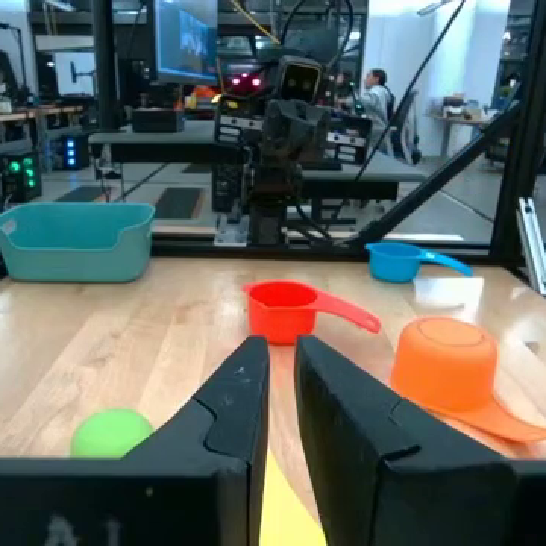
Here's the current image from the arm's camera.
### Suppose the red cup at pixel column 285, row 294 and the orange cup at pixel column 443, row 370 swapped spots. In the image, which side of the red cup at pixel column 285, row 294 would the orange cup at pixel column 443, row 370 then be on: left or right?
left

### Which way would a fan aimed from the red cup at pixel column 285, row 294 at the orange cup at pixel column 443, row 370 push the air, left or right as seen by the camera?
right

